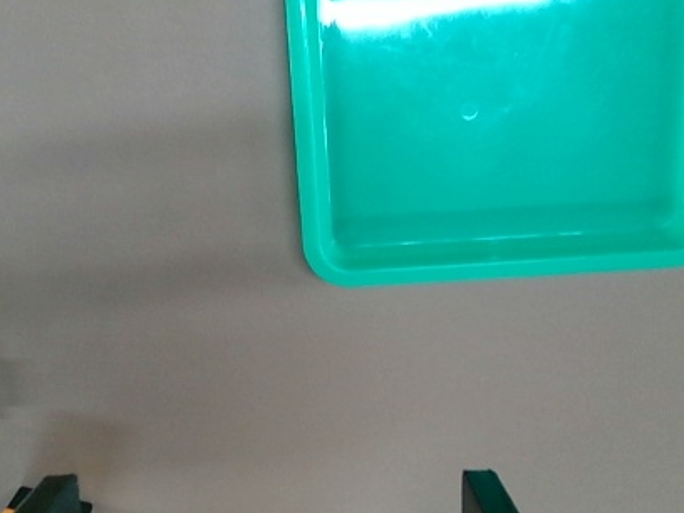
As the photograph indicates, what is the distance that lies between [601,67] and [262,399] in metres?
0.39

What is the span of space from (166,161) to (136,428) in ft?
0.81

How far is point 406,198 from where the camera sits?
530 mm

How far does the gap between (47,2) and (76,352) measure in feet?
0.95

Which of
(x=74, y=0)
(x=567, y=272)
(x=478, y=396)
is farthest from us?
(x=478, y=396)

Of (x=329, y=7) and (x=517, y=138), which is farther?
(x=517, y=138)

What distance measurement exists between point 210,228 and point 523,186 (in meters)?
0.26

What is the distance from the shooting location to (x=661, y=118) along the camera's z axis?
1.703 ft

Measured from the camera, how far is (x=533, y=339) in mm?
572

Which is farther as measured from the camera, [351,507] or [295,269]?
[351,507]

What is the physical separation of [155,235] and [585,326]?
375mm

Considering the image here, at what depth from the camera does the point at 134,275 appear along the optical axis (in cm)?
53.9

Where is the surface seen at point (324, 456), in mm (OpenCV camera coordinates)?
(-16, 184, 598)

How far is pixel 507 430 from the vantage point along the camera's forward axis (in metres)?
0.60

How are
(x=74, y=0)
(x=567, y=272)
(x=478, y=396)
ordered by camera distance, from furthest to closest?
1. (x=478, y=396)
2. (x=567, y=272)
3. (x=74, y=0)

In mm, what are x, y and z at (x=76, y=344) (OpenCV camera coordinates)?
(-231, 77, 555)

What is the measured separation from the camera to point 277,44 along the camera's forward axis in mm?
490

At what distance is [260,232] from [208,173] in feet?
0.21

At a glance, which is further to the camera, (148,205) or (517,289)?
(517,289)

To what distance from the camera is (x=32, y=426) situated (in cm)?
57.7

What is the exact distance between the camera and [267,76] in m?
0.50

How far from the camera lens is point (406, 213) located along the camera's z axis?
53.3 centimetres

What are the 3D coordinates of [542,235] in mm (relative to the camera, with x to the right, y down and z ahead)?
(165, -17, 542)
